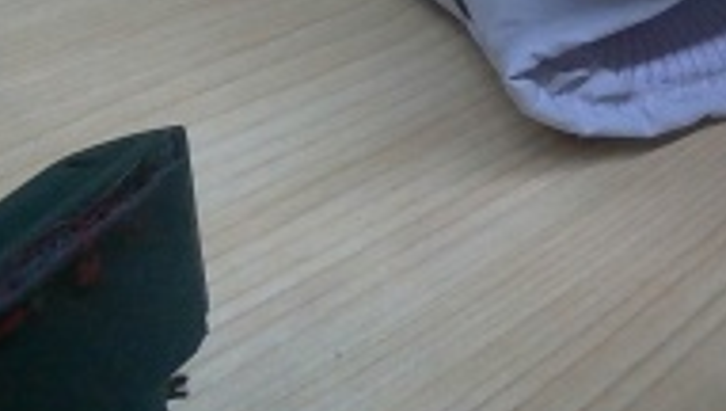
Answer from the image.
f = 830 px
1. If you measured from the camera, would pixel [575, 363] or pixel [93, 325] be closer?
pixel [93, 325]
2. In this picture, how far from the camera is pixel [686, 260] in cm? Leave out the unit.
14.7
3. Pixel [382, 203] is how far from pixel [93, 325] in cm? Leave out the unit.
9.6
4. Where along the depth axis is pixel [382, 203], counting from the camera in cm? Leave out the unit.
16.6
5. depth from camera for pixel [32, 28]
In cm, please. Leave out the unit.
21.9
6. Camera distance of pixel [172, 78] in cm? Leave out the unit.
20.0
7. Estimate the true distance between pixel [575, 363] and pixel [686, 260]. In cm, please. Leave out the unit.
3.1
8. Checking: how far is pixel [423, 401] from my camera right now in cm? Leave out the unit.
13.7
